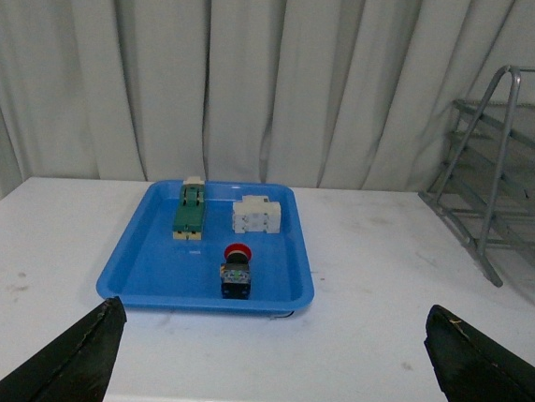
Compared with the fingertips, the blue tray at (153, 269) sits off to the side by 0.12m left.
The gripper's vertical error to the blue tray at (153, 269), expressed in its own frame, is 0.25m down.
